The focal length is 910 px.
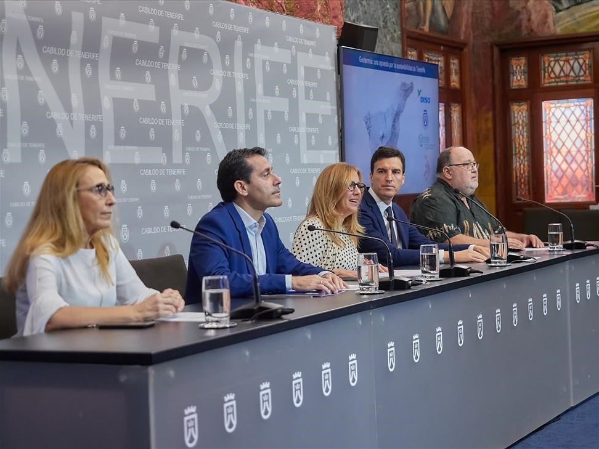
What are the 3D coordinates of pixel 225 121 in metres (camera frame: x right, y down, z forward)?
(-0.46, -0.64, 5.62)

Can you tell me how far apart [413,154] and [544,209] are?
1.91m

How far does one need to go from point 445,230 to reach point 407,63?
10.4 feet

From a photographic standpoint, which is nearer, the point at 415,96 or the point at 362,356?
the point at 362,356

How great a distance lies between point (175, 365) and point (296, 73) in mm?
4434

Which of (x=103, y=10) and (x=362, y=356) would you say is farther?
(x=103, y=10)

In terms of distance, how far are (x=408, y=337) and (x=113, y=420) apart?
1.45 m

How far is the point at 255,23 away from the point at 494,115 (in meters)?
5.56

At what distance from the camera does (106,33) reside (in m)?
4.78

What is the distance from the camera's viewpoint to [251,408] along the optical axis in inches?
98.3

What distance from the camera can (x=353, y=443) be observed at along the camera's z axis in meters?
2.96

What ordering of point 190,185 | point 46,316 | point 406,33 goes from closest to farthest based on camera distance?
point 46,316, point 190,185, point 406,33

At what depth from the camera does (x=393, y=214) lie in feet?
16.5

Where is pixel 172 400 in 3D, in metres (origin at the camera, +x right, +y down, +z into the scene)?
(-0.31, 0.43, 2.21)

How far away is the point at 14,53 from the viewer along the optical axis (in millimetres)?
4234

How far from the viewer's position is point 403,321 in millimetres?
3326

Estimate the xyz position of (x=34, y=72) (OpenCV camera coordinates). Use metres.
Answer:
(-1.27, -0.73, 4.35)

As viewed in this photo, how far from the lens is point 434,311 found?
3.56 meters

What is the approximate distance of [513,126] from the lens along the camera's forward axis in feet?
36.0

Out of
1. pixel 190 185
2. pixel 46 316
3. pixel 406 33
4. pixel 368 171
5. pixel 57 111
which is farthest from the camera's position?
pixel 406 33

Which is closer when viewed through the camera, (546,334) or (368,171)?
(546,334)

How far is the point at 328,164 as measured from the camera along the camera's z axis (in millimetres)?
6777

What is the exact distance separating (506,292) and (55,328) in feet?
7.46
